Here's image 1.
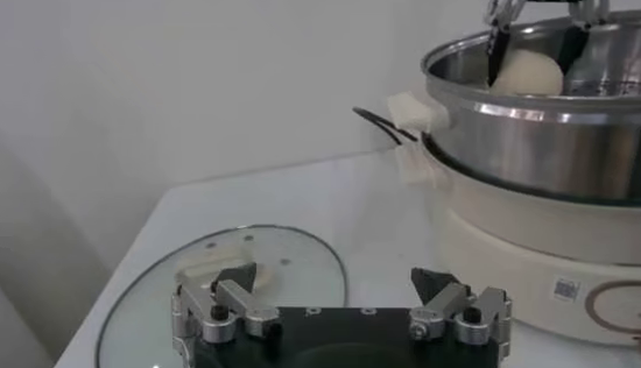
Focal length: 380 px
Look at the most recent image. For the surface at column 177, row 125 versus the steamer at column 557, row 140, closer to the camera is the steamer at column 557, row 140.
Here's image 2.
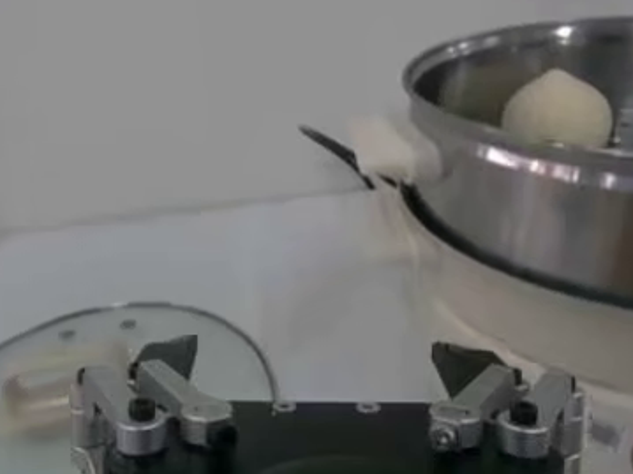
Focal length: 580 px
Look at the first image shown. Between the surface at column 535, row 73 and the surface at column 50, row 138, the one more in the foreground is the surface at column 535, row 73.
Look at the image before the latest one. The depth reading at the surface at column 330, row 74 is 25.8 in.
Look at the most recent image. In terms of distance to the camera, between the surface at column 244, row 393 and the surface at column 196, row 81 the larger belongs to the surface at column 196, row 81.
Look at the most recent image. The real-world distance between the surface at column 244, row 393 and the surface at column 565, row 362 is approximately 9.1 in.
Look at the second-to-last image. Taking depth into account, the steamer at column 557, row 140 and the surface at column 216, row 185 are 22.5 in apart.
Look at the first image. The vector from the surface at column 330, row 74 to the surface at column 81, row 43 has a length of 16.0 in.
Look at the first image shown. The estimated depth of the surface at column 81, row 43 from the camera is 23.8 in.
